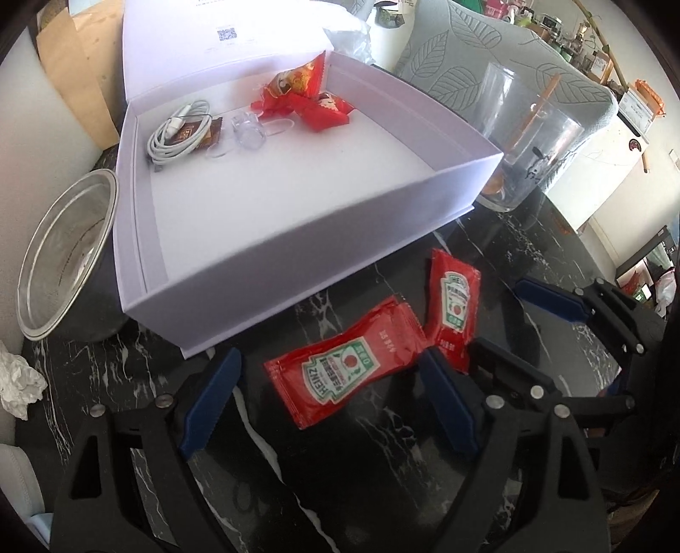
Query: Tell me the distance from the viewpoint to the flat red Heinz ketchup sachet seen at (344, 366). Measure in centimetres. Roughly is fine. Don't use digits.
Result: eleven centimetres
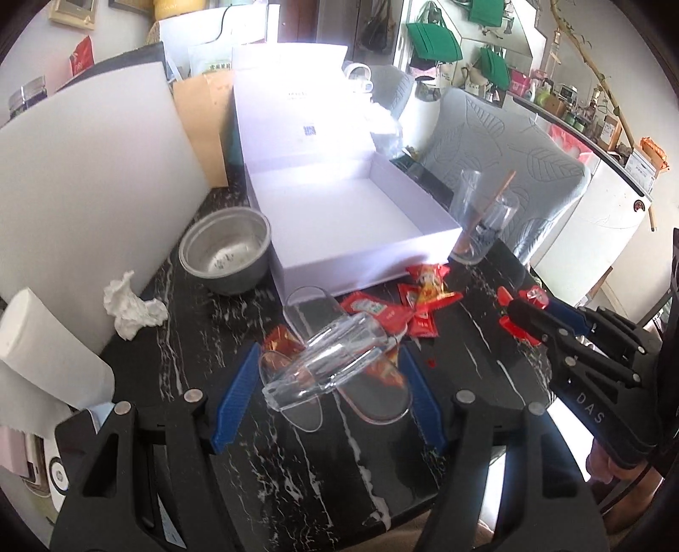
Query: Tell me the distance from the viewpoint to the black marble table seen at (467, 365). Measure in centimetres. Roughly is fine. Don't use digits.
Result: twenty-four centimetres
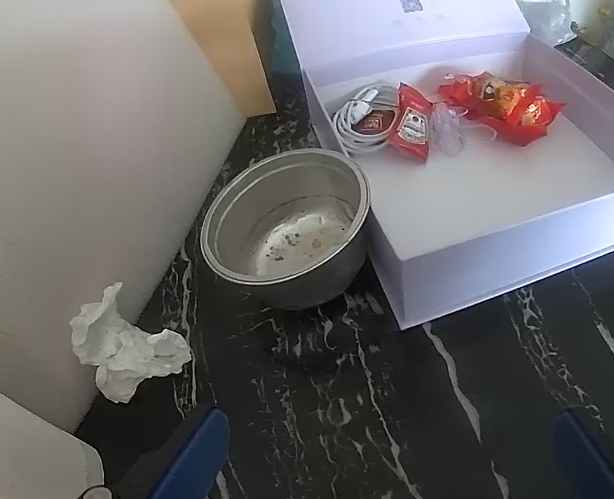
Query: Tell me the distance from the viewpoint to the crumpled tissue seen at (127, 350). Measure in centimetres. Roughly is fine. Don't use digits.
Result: twenty-four centimetres
